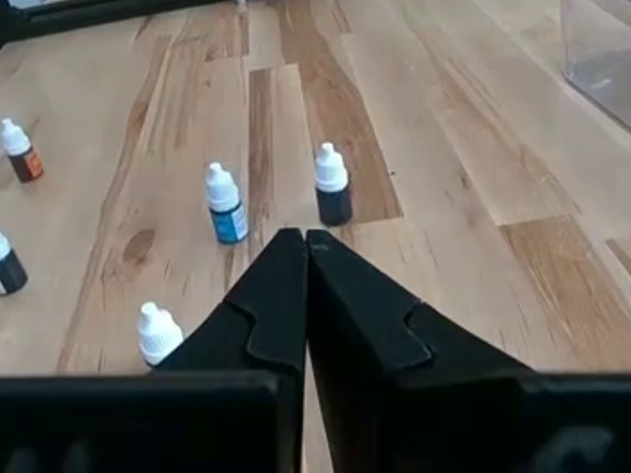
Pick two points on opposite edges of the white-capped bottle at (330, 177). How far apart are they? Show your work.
True size ≈ 4.6 cm
Edges: (327, 143), (336, 224)
Size in the image = √((336 - 327)² + (224 - 143)²) = 81 px
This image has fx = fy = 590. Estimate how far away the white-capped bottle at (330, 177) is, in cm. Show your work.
Depth = focal length · true size / size in the image = 590 · 4.6 / 81 = 33.5 cm
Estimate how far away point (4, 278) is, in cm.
32.9
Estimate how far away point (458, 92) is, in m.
0.426
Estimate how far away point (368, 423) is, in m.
0.066
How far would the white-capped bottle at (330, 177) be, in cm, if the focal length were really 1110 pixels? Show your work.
Depth = focal length · true size / size in the image = 1110 · 4.6 / 81 = 63.0 cm
